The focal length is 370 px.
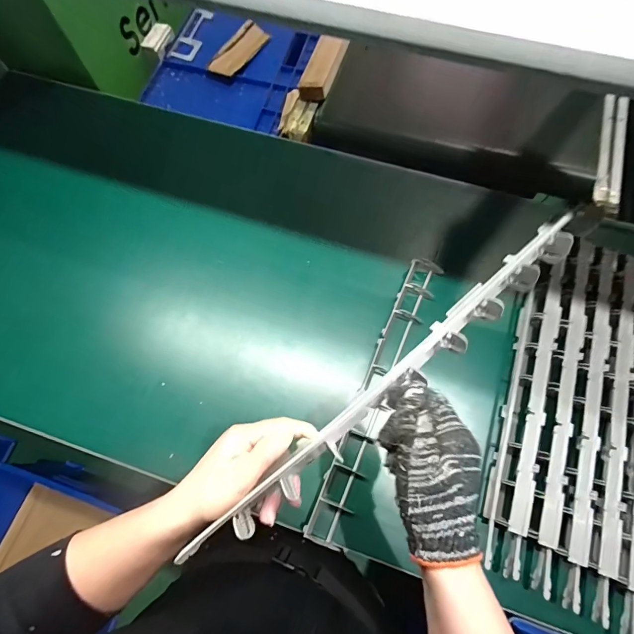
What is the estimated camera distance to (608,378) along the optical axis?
47.7cm

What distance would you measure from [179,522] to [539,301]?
520 millimetres

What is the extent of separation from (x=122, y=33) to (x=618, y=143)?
1.01 meters

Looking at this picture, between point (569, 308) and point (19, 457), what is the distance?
67.05 inches

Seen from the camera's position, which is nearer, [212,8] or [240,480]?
[240,480]

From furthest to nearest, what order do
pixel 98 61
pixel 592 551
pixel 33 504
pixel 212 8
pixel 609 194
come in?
pixel 33 504 → pixel 212 8 → pixel 98 61 → pixel 609 194 → pixel 592 551

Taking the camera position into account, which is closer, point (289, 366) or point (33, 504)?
point (289, 366)

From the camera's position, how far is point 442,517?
250 mm

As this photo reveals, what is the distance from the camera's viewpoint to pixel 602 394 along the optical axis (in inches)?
18.59

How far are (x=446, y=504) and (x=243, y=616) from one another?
6.75 inches

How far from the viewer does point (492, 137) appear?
0.67 metres

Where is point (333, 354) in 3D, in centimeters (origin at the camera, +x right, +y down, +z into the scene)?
(2.4, 5.5, 54.0)

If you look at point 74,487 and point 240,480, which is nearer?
point 240,480

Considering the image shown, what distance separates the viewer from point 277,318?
1.853ft

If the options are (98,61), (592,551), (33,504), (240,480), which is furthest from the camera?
(33,504)

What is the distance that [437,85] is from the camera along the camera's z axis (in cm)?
69.0

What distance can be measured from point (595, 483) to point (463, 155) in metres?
0.56

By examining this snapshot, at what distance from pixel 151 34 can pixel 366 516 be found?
43.00 inches

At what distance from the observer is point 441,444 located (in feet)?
0.87

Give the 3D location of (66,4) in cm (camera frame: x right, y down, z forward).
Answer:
(-45.5, -56.8, 66.8)

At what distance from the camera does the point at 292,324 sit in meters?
0.56

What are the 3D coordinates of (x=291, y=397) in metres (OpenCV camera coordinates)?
(-0.036, 0.114, 0.520)

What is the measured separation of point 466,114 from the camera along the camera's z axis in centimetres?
68.1
